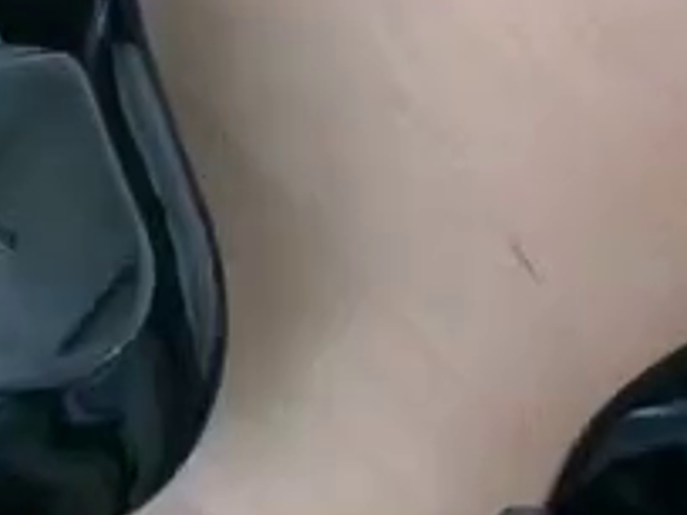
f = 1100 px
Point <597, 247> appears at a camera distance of 0.14 meters.
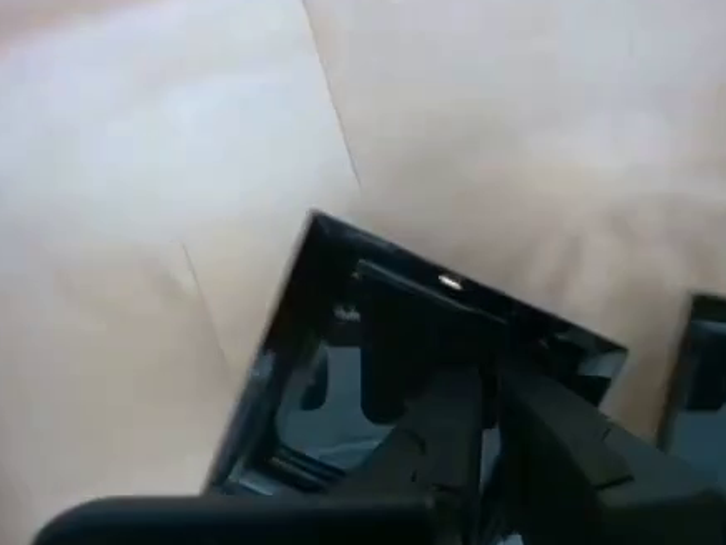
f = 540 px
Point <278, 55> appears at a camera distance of 0.11 meters.
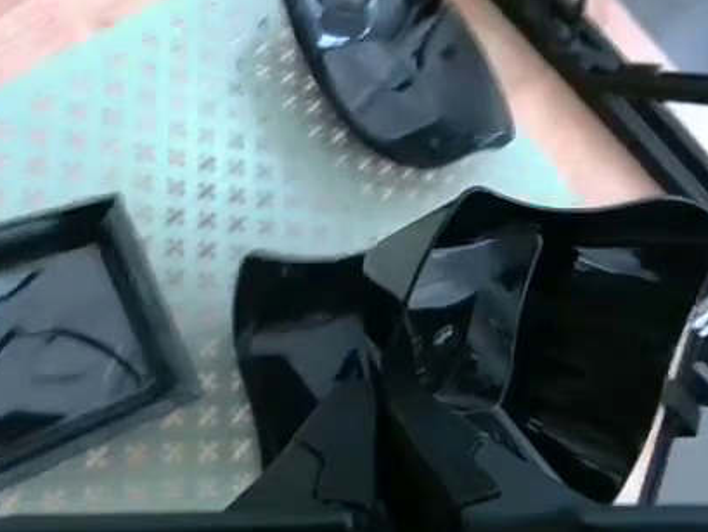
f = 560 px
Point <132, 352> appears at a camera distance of 0.15 meters.
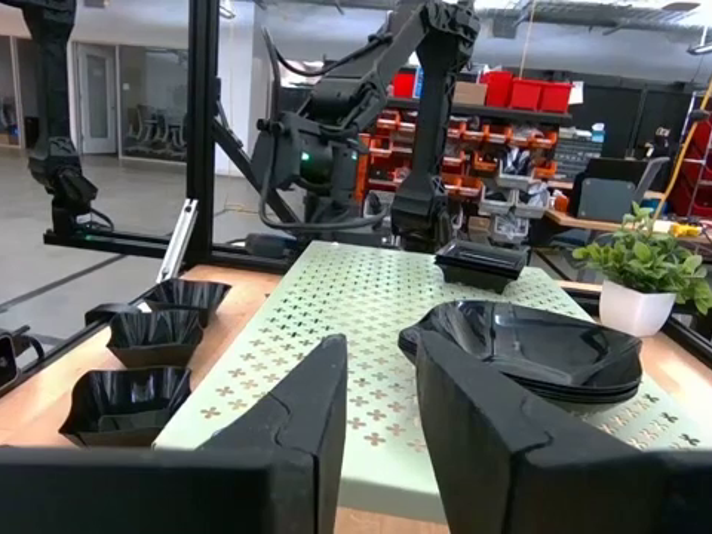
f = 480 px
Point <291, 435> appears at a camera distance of 0.06 meters.
